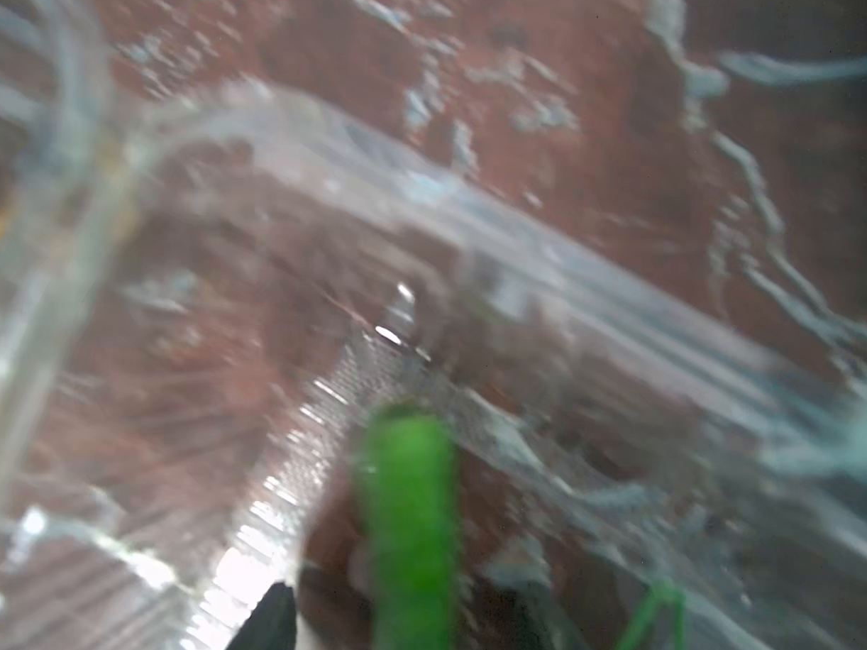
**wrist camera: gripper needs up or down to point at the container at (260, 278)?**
up

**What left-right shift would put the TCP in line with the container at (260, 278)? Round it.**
left 3 cm

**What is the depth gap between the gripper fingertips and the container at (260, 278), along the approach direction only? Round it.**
3 cm

